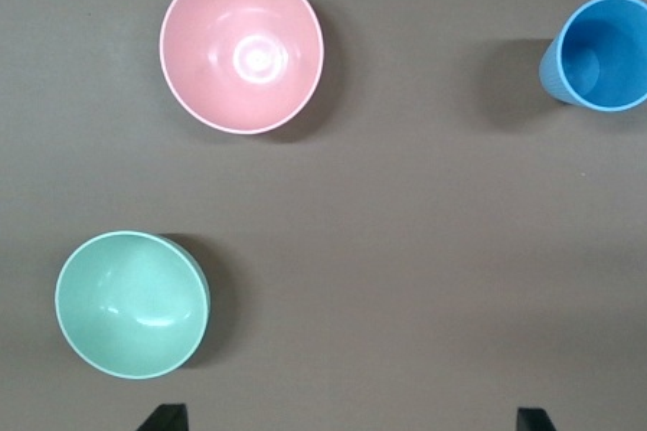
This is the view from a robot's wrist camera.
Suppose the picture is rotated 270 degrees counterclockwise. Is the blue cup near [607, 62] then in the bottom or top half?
Bottom

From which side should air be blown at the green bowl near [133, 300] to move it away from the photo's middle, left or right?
Right

